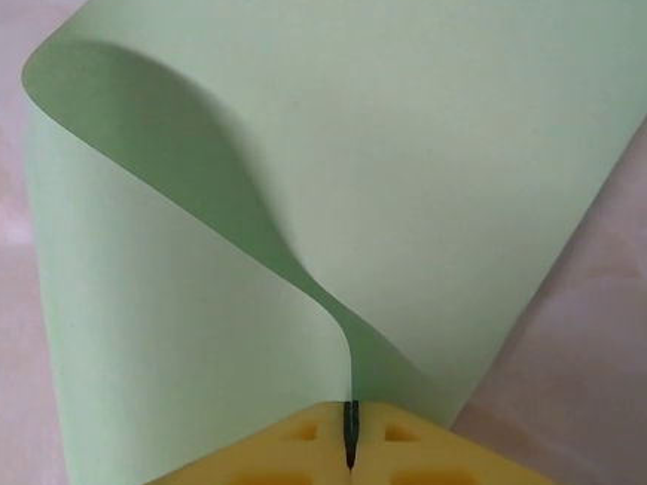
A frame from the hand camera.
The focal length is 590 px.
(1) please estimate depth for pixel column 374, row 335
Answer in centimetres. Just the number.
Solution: 9.5
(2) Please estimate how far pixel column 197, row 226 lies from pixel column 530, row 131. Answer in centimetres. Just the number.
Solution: 5.9
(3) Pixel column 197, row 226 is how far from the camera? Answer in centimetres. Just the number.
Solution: 10.5
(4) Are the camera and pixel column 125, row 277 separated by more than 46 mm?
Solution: yes
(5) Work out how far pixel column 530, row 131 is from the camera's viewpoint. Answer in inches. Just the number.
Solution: 3.4
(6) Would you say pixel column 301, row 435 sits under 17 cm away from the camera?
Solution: yes
